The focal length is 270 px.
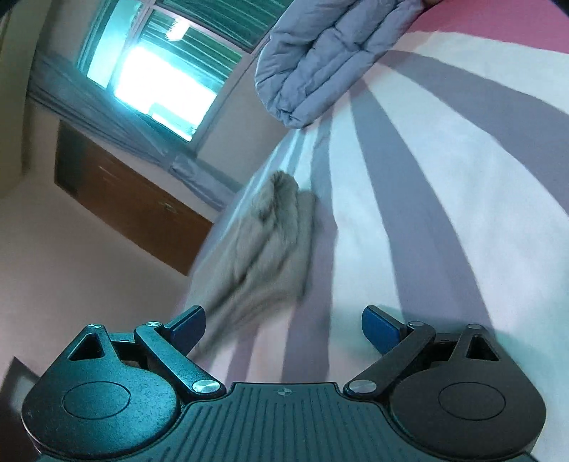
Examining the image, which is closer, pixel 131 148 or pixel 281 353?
pixel 281 353

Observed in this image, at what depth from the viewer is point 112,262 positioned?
2.158 m

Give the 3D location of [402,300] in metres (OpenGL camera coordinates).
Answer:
(0.059, -0.034, -0.120)

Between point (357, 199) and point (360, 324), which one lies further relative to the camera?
point (357, 199)

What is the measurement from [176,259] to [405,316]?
101.80 inches

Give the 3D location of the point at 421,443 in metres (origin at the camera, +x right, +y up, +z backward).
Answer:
(0.026, -0.040, -0.033)

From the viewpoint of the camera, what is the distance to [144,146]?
161.2 cm

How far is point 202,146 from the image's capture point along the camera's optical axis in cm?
173.1

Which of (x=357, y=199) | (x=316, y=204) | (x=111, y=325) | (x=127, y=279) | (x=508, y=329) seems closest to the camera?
(x=508, y=329)

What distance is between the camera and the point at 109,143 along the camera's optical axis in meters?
1.751

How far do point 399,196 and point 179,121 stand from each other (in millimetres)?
1907

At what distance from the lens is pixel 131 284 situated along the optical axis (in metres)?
2.183

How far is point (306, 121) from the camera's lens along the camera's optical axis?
0.682 metres

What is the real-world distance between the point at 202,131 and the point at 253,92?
45.4cm

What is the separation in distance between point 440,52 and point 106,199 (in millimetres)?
2633

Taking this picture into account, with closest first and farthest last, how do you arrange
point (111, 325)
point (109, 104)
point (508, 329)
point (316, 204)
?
point (508, 329), point (316, 204), point (109, 104), point (111, 325)

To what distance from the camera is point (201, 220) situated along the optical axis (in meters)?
2.096

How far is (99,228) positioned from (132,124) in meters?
1.270

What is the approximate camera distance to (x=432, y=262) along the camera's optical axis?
11.6 cm

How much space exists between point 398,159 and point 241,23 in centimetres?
168.9

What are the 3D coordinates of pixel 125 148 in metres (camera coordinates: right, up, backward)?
(-1.162, 0.616, -1.629)

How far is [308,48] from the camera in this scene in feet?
1.949

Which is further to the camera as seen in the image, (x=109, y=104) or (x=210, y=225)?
(x=210, y=225)
